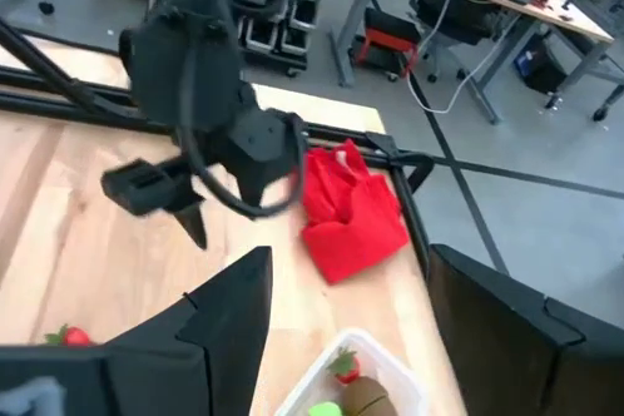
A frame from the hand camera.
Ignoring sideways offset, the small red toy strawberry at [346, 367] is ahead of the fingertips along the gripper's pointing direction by 0.267 m.
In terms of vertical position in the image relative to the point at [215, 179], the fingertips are further down.
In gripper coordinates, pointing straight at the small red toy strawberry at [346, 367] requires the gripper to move down.
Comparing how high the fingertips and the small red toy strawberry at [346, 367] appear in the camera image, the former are higher.
